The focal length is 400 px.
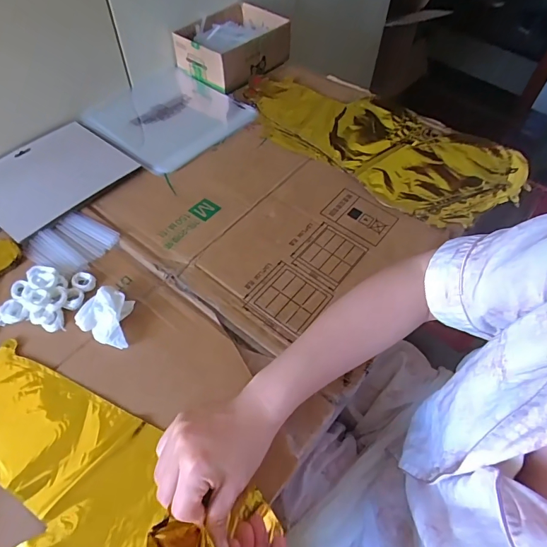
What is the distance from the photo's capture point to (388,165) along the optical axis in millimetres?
640

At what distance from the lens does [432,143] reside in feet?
2.27

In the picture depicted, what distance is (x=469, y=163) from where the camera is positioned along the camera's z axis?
2.161ft

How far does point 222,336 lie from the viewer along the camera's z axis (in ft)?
1.48

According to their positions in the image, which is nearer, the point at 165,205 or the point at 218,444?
the point at 218,444

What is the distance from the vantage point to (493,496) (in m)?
0.26

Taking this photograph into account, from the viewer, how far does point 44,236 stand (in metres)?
0.52

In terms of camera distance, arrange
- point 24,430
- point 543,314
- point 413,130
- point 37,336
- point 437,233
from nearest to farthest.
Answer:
point 543,314, point 24,430, point 37,336, point 437,233, point 413,130

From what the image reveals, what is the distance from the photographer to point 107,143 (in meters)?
0.64

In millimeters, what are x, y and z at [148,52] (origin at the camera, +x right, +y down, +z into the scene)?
(-239, -421, 770)

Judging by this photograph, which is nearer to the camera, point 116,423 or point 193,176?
point 116,423

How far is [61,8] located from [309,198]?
1.570 ft

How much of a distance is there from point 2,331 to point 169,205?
252mm

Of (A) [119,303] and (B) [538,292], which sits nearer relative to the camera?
(B) [538,292]

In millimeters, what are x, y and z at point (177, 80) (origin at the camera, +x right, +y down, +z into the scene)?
(-190, -382, 802)

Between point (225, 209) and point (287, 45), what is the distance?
0.45 metres

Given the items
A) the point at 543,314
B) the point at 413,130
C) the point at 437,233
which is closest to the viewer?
the point at 543,314

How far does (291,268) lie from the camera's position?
0.51 m

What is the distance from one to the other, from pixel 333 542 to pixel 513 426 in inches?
11.92

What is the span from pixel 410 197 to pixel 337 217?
12.1 centimetres

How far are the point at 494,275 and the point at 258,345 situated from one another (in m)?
0.25

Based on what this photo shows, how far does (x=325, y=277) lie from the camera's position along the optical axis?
512mm

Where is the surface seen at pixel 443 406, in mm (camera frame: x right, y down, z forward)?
(157, 122, 373)
